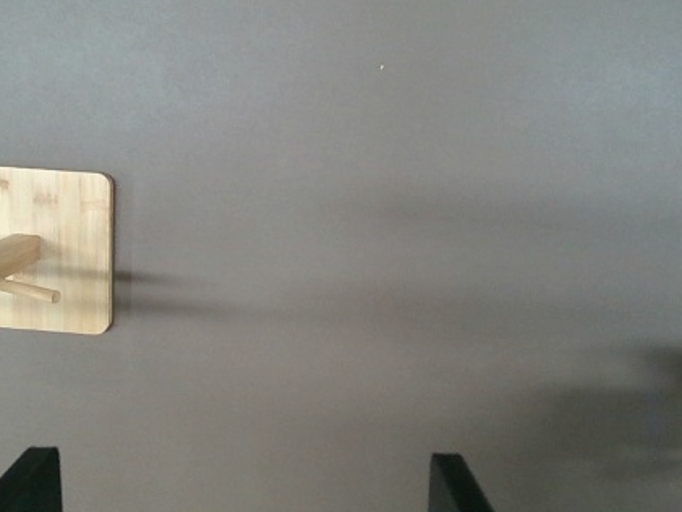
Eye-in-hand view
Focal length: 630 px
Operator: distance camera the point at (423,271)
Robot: ~24 inches.
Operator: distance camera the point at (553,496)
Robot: ~27 inches.
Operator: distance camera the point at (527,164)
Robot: ~24 inches.
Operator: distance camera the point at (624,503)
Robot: ~27 inches.
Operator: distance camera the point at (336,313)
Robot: ~25 inches.
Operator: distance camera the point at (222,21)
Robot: ~22 inches.
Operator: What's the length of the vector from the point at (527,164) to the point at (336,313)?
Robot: ~9 inches.
